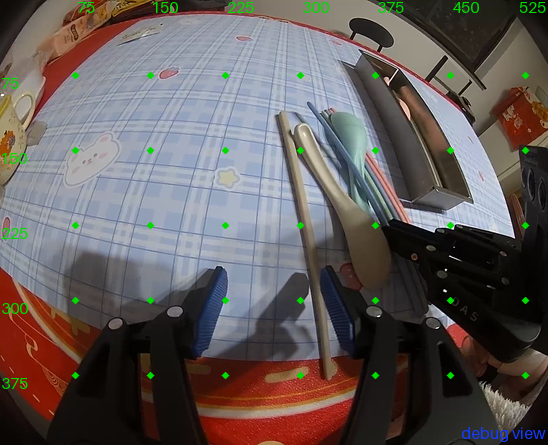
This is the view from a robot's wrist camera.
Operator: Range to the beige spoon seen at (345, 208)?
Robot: 15.4 centimeters.
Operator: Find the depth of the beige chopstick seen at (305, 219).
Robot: 15.0 centimeters.
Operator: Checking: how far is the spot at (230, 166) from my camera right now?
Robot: 15.5 centimeters.
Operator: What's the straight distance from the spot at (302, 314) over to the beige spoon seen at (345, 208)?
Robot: 8.3 centimeters.
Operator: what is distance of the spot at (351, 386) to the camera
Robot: 11.2 centimeters.
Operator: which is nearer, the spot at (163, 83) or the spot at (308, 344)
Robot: The spot at (308, 344).
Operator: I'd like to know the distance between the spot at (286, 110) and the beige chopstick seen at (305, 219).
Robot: 11.8 centimeters.
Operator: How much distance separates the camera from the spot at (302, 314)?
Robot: 12.7 centimeters.
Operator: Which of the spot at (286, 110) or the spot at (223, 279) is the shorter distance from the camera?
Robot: The spot at (223, 279).
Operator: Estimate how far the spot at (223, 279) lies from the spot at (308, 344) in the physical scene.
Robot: 7.1 centimeters.
